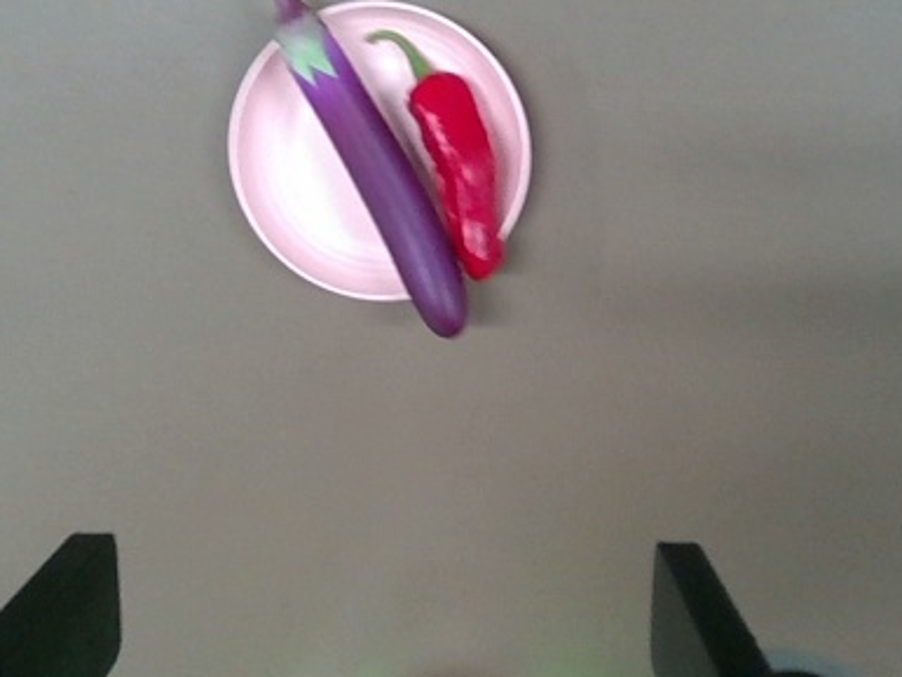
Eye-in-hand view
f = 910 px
| distance from camera to the purple eggplant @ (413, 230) | 579 millimeters |
| fingertip aim correction toward the chili pepper @ (443, 104) | right by 10 millimeters; up by 120 millimeters |
| Gripper-view vertical move to the purple eggplant | up |
| forward distance from the jaw tips along the approach axis to the chili pepper @ (443, 104) | 421 millimeters |
